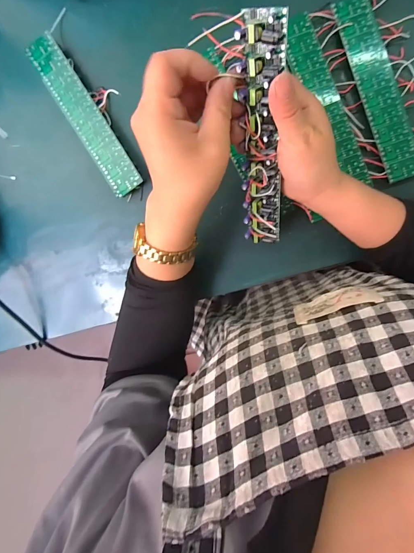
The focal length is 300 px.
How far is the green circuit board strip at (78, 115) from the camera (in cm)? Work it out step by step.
Edges: (37, 39), (131, 192)
Physical span ~ 20.8 cm
Span in the image = sqrt((131 - 37)**2 + (192 - 39)**2) = 180 px
Depth = focal length * physical span / span in the image = 300 * 20.8 / 180 = 34.7 cm
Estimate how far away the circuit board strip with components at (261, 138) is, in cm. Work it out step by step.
Edges: (263, 7), (254, 242)
Physical span ~ 20.4 cm
Span in the image = sqrt((263 - 254)**2 + (242 - 7)**2) = 235 px
Depth = focal length * physical span / span in the image = 300 * 20.4 / 235 = 26.0 cm
